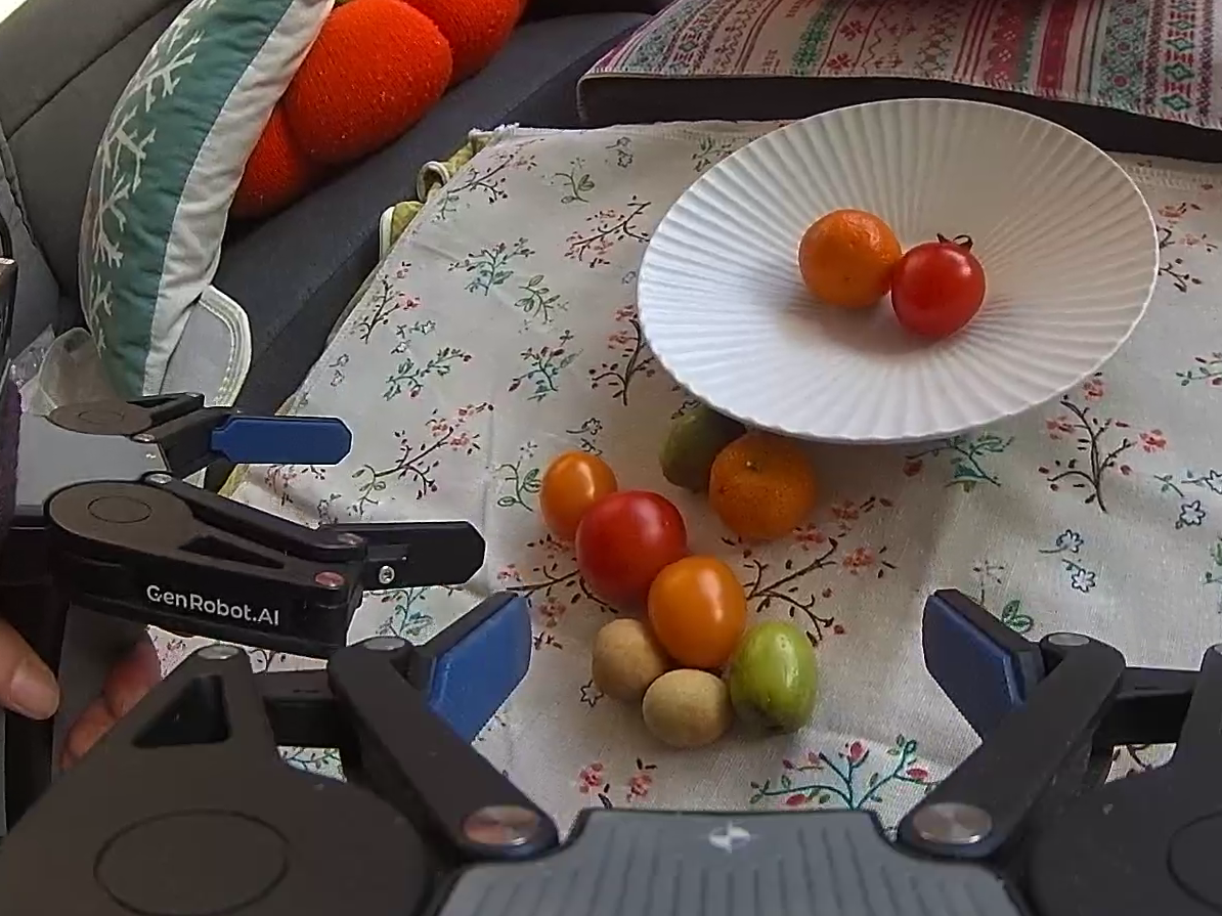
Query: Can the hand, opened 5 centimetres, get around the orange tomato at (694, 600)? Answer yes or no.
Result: yes
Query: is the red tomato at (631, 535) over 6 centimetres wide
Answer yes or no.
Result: no
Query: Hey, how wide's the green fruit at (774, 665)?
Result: 2.6 centimetres
